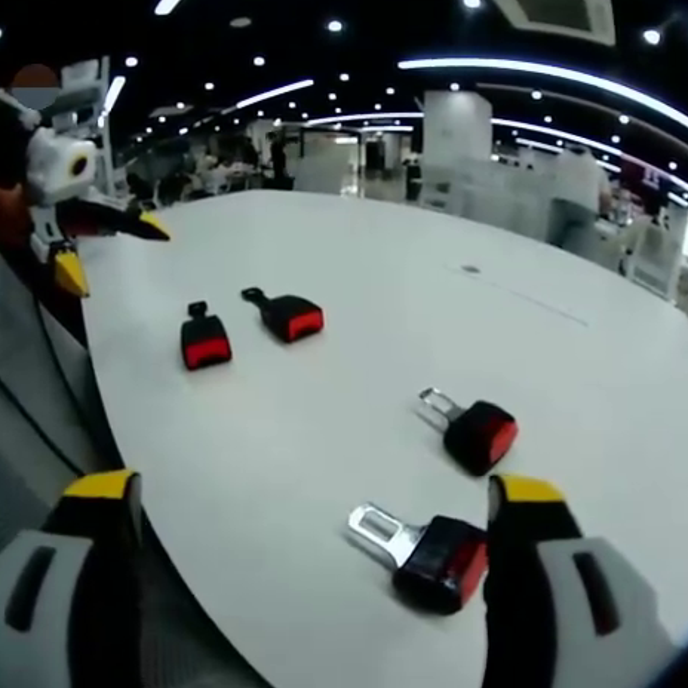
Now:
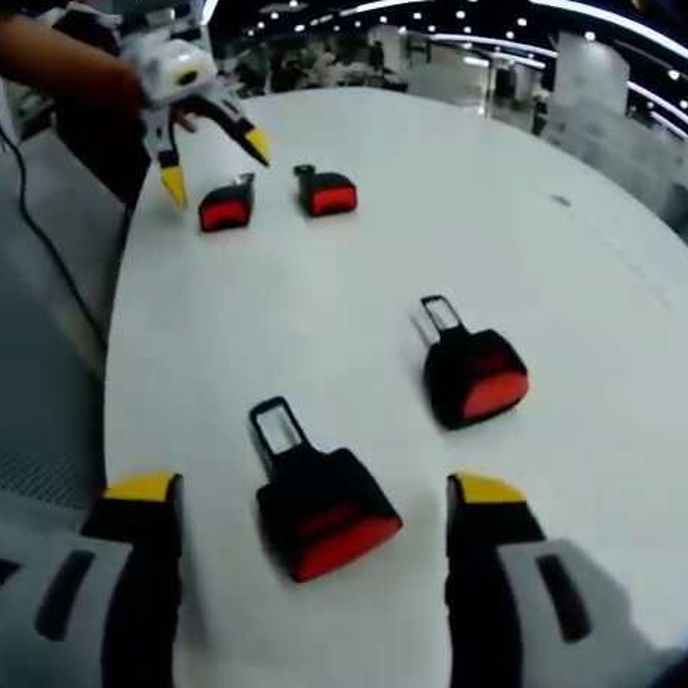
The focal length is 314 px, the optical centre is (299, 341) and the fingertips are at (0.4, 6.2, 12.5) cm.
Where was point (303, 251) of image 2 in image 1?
[293, 374]
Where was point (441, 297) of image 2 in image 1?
[431, 389]
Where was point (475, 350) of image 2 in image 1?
[476, 418]
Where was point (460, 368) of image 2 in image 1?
[473, 434]
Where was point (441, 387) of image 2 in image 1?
[465, 451]
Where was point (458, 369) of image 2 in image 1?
[473, 435]
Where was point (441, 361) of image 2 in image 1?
[459, 434]
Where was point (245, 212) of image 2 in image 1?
[226, 347]
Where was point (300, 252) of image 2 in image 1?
[291, 376]
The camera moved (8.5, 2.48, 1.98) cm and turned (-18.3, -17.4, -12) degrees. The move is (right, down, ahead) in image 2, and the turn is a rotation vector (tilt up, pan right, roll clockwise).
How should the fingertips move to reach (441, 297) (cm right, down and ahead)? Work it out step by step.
Same point in image 1: (431, 389)
Lens distortion: small
With the camera's turn undone = (431, 389) rotated by (18.3, 17.4, 12) degrees = (556, 330)
Parallax in x = 556 - 441 = 115 px
Pixels from centre = 556 - 299 = 257 px
Depth = (focal length * move right - pixels from centre * move ahead) / parallax = (314 * 8.5 - 257 * 1.98) / 115 = (2669 - 508.86) / 115 = 2160.14 / 115 = 18.8 cm
Right of the camera ≈ 9.2 cm
Down from the camera ≈ -2.9 cm
From the fingertips = (right, down, depth) - fingertips = (9.2, -2.9, 18.8) - (0.4, 6.2, 12.5) = (8.8, -9.1, 6.3) cm
Between the fingers? no
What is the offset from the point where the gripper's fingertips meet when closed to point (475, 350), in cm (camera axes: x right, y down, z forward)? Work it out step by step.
Same point in image 1: (476, 418)
Lens distortion: too large to triangulate
Depth by eye ≈ 13.8 cm
Right of the camera ≈ 8.7 cm
Down from the camera ≈ 0.5 cm
From the fingertips = (right, down, depth) - fingertips = (8.7, 0.5, 13.8) - (0.4, 6.2, 12.5) = (8.3, -5.7, 1.3) cm
Between the fingers? no
